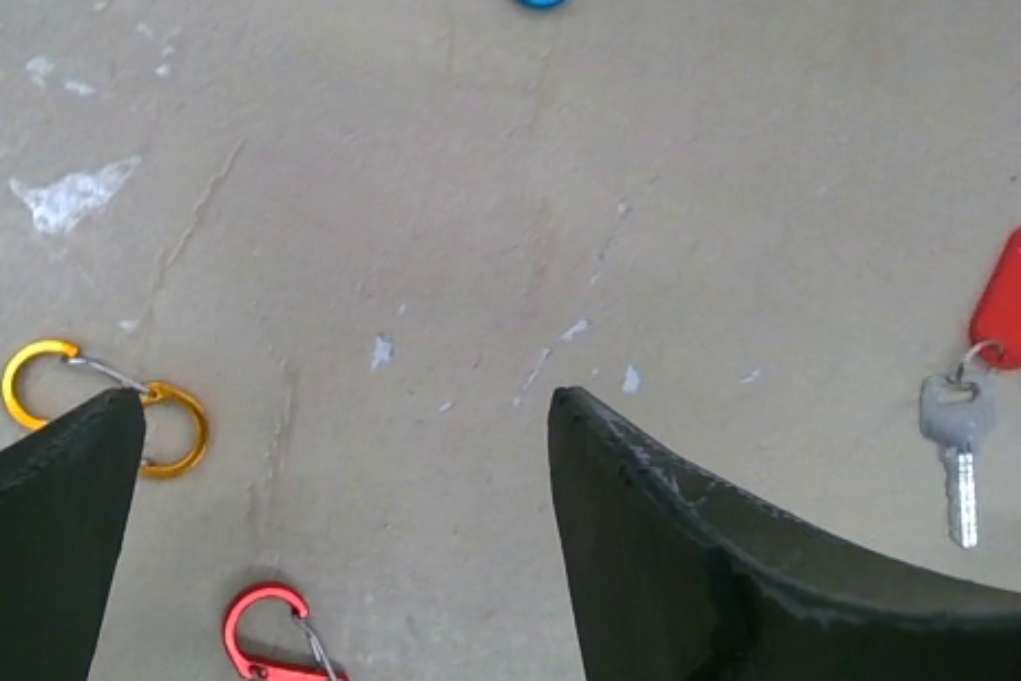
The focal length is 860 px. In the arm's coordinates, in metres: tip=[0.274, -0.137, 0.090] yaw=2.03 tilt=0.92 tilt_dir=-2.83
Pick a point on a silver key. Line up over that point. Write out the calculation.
Silver key: at (958, 405)
Going straight down, the gripper lands at: (300, 380)
Offset right in the image ≈ 0.198 m
Offset up in the image ≈ -0.010 m
Image right, in the arm's axes = (cos(yaw), sin(yaw)) = (cos(2.03), sin(2.03)) = (-0.443, 0.896)
Image up, in the arm's axes = (-sin(yaw), cos(yaw)) = (-0.896, -0.443)
Move = offset right × image right + offset up × image up = 0.198 × (-0.443, 0.896) + (-0.010) × (-0.896, -0.443) = (-0.079, 0.182) m
Target = tip + move = (0.274, -0.137) + (-0.079, 0.182) = (0.195, 0.045) m
Length of the move = √((-0.079)² + 0.182²) = 0.198 m
Lined up before moving (within 0.02 m)? 0.198 ≥ 0.02, so no
